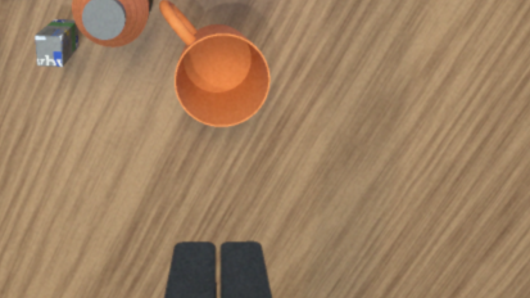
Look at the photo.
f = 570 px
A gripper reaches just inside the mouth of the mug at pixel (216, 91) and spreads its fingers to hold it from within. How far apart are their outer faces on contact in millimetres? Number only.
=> 78
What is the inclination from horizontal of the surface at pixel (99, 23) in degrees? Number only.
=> 0
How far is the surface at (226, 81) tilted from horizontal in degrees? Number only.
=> 1
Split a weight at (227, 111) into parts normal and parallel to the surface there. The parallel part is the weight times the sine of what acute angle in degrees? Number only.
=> 85
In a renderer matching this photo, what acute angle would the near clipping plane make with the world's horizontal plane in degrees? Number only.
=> 24
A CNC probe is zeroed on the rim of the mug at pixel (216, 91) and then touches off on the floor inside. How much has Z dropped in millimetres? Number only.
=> 78
